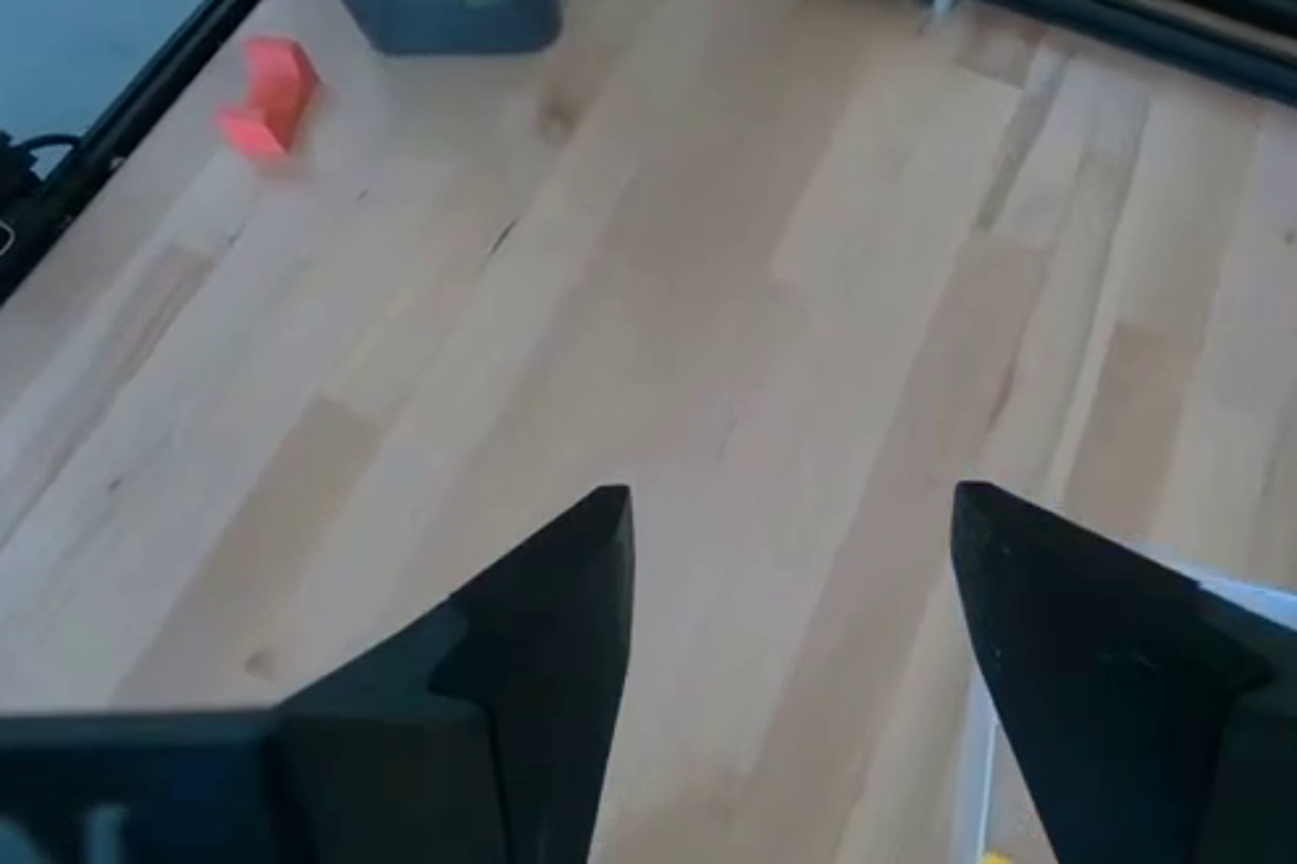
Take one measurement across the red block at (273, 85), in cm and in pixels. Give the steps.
True size ≈ 7.1 cm
Opposite edges: (247, 155), (290, 40)
Size in pixels = √((290 - 247)² + (155 - 40)²) = 123 px
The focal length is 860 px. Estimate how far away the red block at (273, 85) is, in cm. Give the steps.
Depth = focal length × true size / size in pixels = 860 × 7.1 / 123 = 49.6 cm
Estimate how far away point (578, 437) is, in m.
0.442
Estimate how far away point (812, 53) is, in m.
0.534
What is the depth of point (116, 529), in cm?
42.2
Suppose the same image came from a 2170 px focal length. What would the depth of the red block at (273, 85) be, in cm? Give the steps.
Depth = focal length × true size / size in pixels = 2170 × 7.1 / 123 = 125.3 cm
